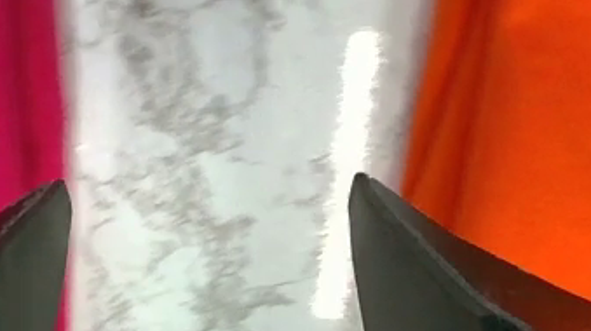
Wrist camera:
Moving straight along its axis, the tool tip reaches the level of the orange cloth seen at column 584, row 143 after 2.9 centimetres.
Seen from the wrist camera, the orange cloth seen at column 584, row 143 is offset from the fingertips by 10.2 centimetres to the right.
